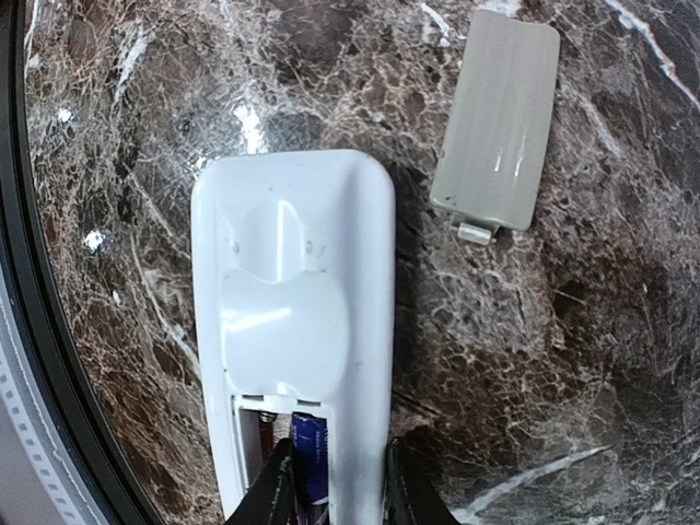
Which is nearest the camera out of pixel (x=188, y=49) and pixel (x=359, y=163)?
pixel (x=359, y=163)

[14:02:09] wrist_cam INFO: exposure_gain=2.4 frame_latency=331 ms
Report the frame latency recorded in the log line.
The frame latency recorded is 331 ms.

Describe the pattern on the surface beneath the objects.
The surface has a brown marble pattern with pale, irregular veins.

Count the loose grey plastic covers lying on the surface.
There is one loose grey plastic cover.

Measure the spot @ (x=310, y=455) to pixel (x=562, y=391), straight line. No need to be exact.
0.07 metres

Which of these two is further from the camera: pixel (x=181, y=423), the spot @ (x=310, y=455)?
pixel (x=181, y=423)

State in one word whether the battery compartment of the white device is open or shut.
Open

